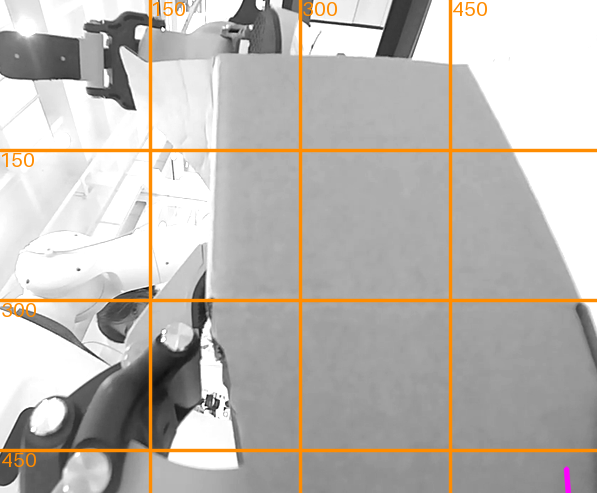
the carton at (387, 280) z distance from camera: 7.2cm.
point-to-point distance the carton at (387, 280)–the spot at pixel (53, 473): 7.5cm.
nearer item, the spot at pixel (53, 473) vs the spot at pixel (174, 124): The spot at pixel (53, 473).
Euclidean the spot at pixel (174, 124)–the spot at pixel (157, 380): 10.1cm.
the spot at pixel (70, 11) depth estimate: 382.5cm.
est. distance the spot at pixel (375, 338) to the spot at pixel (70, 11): 580.7cm.
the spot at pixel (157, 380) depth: 7.1cm.
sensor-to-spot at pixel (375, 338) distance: 6.6cm.
